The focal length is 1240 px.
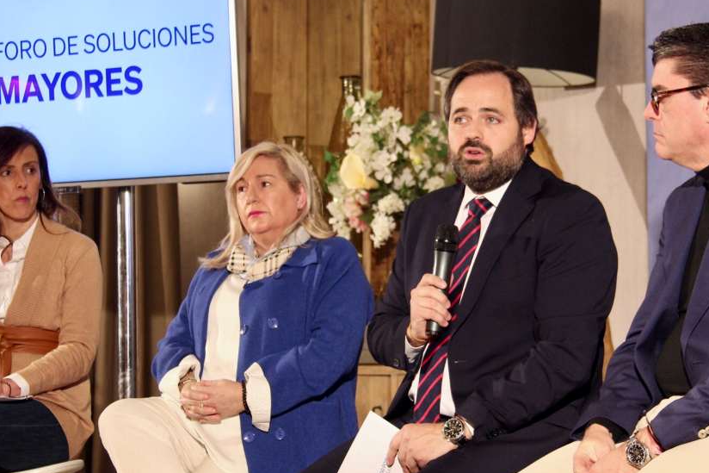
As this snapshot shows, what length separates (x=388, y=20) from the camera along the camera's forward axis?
4505 millimetres

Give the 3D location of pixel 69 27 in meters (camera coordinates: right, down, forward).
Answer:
(-0.94, -0.69, 4.10)

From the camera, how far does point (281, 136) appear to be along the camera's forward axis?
508 cm

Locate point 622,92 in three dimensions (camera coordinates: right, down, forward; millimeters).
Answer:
(867, -465, 3966)

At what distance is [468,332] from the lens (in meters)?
2.79

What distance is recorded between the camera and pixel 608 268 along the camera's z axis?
2.78m

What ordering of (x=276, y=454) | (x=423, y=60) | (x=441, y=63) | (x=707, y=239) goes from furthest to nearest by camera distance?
(x=423, y=60)
(x=441, y=63)
(x=276, y=454)
(x=707, y=239)

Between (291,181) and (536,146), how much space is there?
2.89ft

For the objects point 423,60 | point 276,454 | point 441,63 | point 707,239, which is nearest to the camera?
point 707,239

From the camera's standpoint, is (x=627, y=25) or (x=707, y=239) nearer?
(x=707, y=239)

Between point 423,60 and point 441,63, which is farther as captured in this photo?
point 423,60

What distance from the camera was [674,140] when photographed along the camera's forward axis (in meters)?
2.45

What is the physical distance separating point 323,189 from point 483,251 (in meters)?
2.20

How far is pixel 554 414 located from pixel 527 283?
0.30 m

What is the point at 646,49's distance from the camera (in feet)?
12.6

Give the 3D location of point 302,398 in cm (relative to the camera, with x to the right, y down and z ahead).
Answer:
(-13, 42, 319)

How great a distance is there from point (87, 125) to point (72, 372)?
0.89m

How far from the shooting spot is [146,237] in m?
5.24

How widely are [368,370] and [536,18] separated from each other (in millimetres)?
1235

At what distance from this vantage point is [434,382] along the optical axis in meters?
2.81

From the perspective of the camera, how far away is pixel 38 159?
3.80 meters

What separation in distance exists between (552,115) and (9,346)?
75.6 inches

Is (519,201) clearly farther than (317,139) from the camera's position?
No
